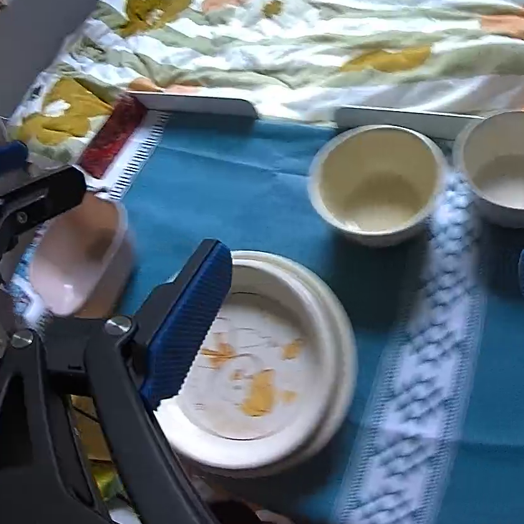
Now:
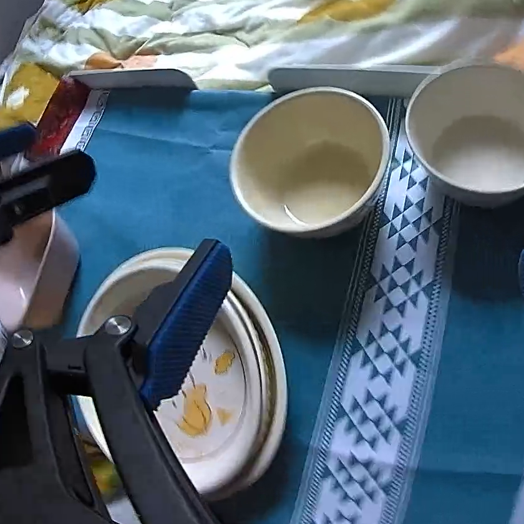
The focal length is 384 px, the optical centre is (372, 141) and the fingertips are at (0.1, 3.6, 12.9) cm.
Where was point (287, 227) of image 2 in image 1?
[358, 236]
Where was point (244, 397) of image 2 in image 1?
[310, 380]
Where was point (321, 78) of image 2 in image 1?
[382, 117]
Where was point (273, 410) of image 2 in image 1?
[338, 391]
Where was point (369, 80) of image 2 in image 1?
[422, 122]
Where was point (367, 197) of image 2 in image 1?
[423, 215]
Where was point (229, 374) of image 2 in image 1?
[297, 360]
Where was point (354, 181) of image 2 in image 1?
[410, 202]
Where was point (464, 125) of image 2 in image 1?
[500, 162]
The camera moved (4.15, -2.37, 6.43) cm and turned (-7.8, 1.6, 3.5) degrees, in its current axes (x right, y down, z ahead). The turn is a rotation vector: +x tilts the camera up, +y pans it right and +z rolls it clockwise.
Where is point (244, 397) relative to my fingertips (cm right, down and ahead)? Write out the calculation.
Match in image 1: (310, 380)
Lens distortion: too large to triangulate
Depth by eye ≈ 20.2 cm
Right of the camera ≈ -8.5 cm
Down from the camera ≈ 17.0 cm
Offset = (right, down, depth) − fingertips = (-8.5, 17.0, 20.2) − (0.1, 3.6, 12.9) = (-8.6, 13.4, 7.3) cm
Would closing now pinch that exact spot? no
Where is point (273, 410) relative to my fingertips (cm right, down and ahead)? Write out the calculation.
Match in image 1: (338, 391)
Lens distortion: too large to triangulate
Depth by eye ≈ 18.5 cm
Right of the camera ≈ -6.0 cm
Down from the camera ≈ 16.4 cm
Offset = (right, down, depth) − fingertips = (-6.0, 16.4, 18.5) − (0.1, 3.6, 12.9) = (-6.1, 12.8, 5.6) cm
Would closing now pinch that exact spot? no
